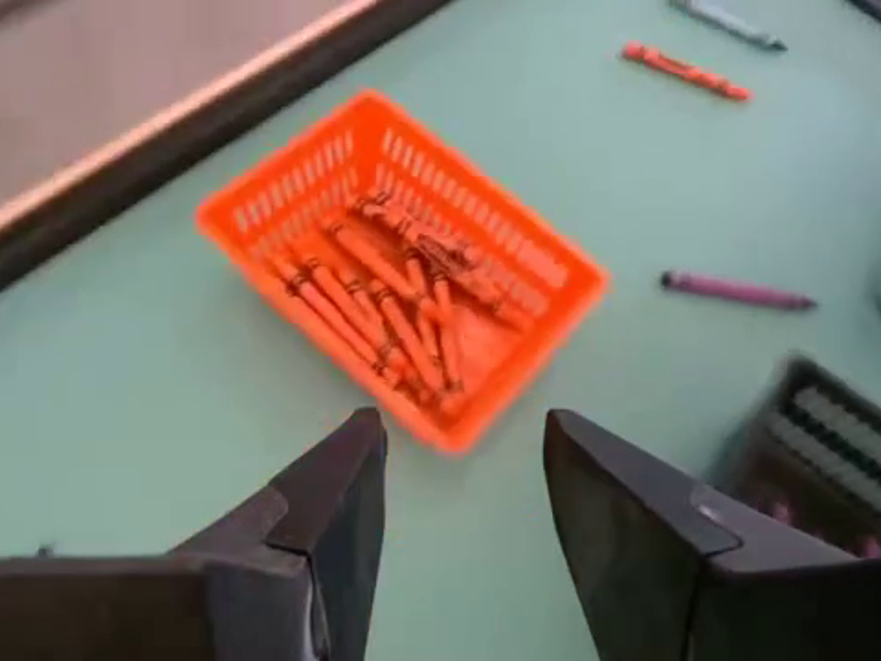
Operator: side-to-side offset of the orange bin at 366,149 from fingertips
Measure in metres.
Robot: left 0.035
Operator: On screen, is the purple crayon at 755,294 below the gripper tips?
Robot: no
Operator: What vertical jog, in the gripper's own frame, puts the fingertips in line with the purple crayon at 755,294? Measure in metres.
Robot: down 0.037
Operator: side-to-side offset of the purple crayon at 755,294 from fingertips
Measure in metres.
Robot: right 0.186
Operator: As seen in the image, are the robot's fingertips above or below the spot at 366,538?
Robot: above
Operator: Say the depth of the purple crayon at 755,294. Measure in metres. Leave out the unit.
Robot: 0.339
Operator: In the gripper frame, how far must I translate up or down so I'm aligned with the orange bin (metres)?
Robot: up 0.041
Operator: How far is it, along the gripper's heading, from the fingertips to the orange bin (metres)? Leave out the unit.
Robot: 0.234
